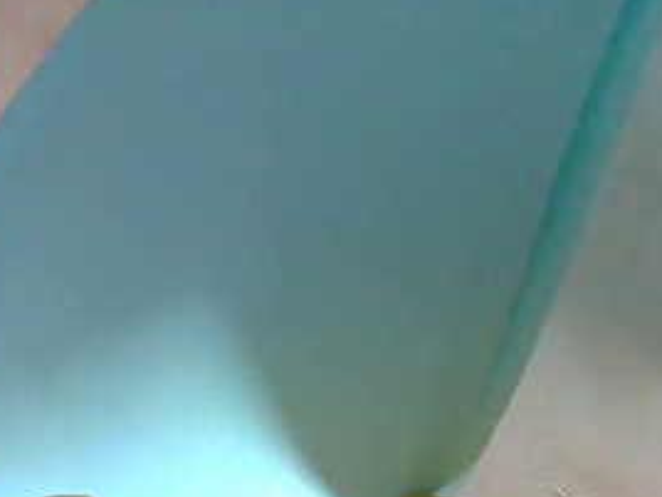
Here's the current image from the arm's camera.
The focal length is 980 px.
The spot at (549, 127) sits 11.7cm from the camera.
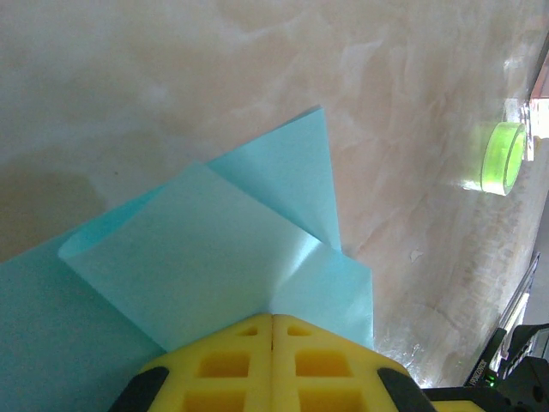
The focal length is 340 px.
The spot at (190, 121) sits 6.4cm from the camera.
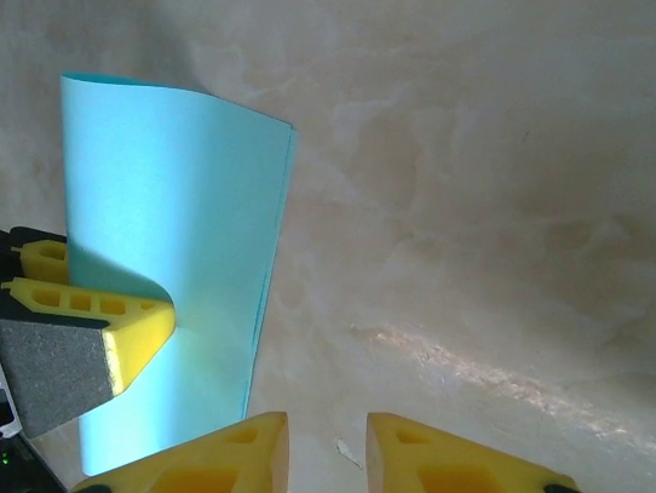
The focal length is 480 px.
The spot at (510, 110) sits 10.6cm from the camera.
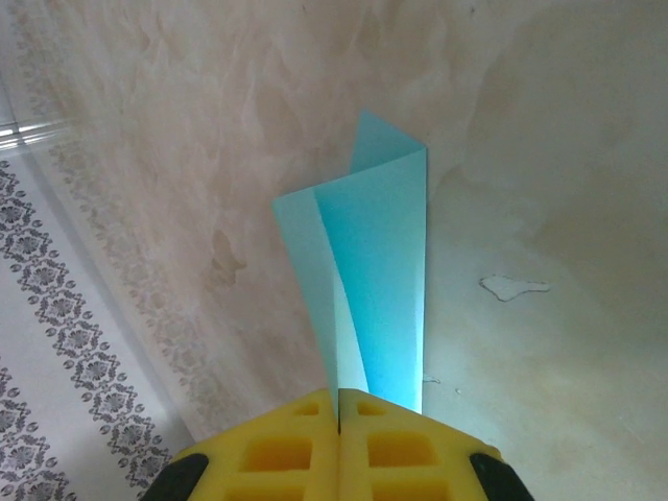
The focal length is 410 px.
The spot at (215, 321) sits 28.6cm from the camera.
